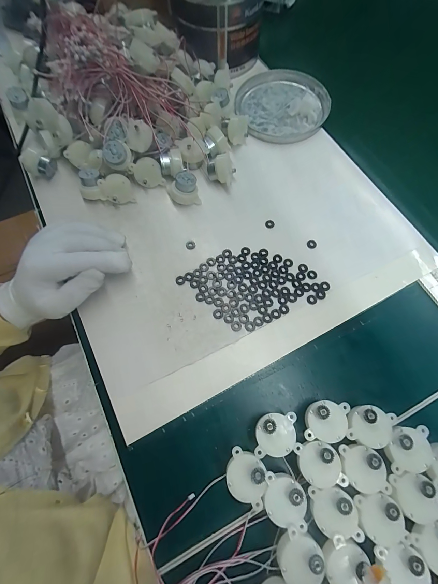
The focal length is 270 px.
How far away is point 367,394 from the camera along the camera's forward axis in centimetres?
25.3

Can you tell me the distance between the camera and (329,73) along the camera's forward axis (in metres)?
0.603

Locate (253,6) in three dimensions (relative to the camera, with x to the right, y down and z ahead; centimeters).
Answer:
(4.4, -36.8, 34.8)

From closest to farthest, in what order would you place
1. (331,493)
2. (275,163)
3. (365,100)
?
(331,493) → (275,163) → (365,100)

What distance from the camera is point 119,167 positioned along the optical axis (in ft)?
1.027

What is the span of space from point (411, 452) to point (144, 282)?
11.21 inches

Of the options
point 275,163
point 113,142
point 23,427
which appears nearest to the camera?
point 23,427

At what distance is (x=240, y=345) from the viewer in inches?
10.73

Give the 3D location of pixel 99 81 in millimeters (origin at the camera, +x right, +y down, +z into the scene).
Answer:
(-134, -237, 304)

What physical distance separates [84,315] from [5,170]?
1344 millimetres

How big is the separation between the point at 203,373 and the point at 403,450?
0.579ft

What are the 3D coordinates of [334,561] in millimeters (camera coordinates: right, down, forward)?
(82, 192, 192)

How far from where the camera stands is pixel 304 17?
1.701ft

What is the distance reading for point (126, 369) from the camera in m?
0.265

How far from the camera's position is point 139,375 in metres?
0.263

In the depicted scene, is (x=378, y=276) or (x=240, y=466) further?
(x=378, y=276)

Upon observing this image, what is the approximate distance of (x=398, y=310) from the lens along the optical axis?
11.16 inches

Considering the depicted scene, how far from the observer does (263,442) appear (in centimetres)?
22.1

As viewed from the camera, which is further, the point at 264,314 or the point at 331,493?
the point at 264,314

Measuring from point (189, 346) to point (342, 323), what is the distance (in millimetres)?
159

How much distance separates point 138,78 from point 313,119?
0.755ft

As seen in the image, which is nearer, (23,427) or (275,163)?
(23,427)

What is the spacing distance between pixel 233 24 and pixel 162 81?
0.134 m
